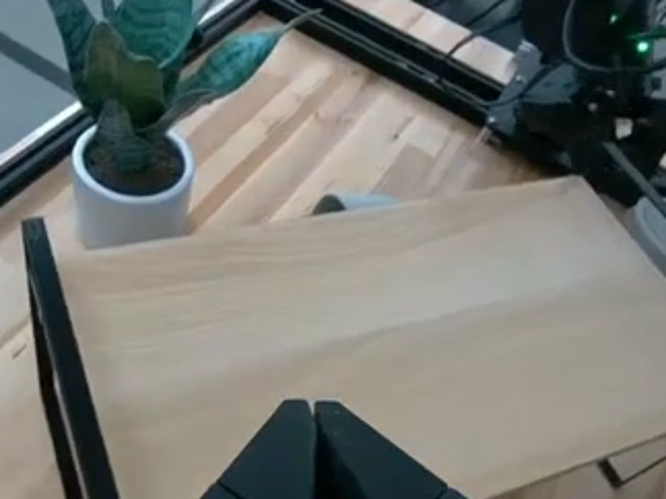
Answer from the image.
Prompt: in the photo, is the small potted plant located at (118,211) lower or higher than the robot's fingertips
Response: In the photo, the small potted plant located at (118,211) appears higher than the robot's fingertips.

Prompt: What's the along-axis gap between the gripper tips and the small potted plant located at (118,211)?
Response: Estimated 40.6 cm.

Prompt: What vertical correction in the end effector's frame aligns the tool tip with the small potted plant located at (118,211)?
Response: Go 4.1 cm down.

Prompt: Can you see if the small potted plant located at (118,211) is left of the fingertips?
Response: Yes.

